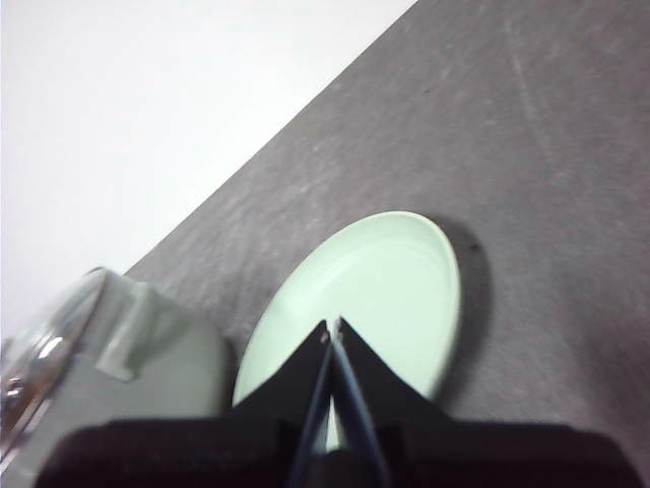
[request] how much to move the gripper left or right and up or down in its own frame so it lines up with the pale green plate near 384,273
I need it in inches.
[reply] 1.5 in to the right, 2.8 in down
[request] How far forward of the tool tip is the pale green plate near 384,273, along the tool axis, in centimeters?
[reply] ~19.1 cm
